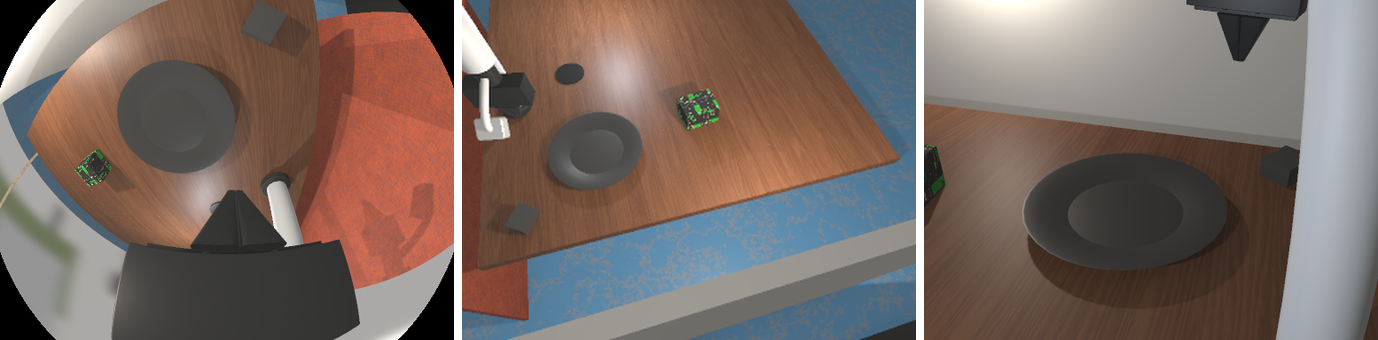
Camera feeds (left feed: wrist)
Operator: Based on this photo, what's the distance between pixel (x=310, y=145) and the plate at (x=175, y=116)?
Robot: About 32.6cm.
Operator: Based on this photo, what's the distance between the block at (x=263, y=22) and the box at (x=94, y=168)?
Robot: About 51.6cm.
Operator: Based on this photo, what's the distance between pixel (x=190, y=34) and pixel (x=259, y=88)?
Robot: About 16.6cm.
Operator: Based on this photo, what's the distance between pixel (x=221, y=38) and pixel (x=167, y=145)?
Robot: About 25.9cm.
Operator: Based on this photo, what's the distance between pixel (x=264, y=98) and pixel (x=192, y=66)?
Robot: About 14.9cm.
Operator: I wonder if the box at (x=94, y=168) is further away from the camera than the block at (x=263, y=22). (Y/N)
Robot: Y.
